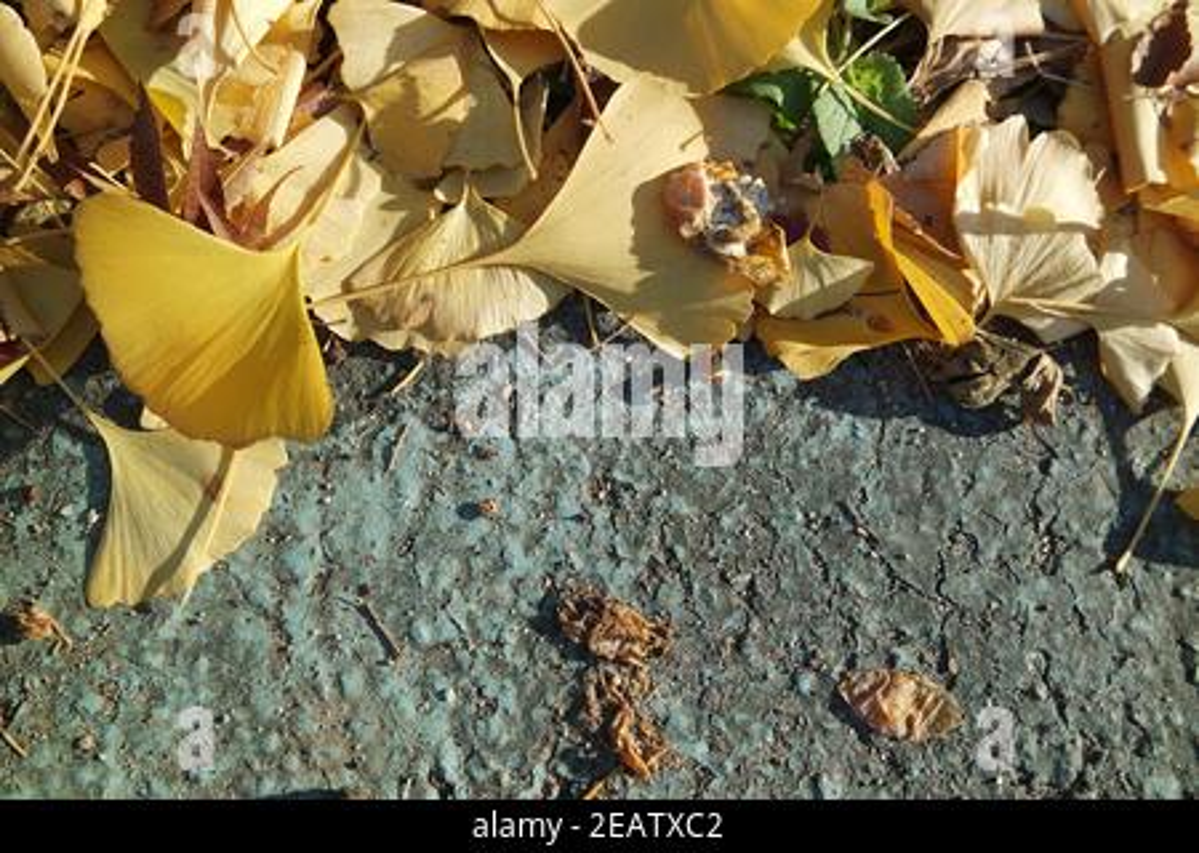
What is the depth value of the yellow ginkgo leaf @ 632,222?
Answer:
approx. 584 millimeters
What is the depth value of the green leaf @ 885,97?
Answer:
approx. 599 millimeters
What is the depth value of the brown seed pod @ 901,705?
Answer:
approx. 588 millimeters
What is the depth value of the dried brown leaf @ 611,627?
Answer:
approx. 584 millimeters
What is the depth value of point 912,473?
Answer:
approx. 602 millimeters
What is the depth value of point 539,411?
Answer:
approx. 598 millimeters
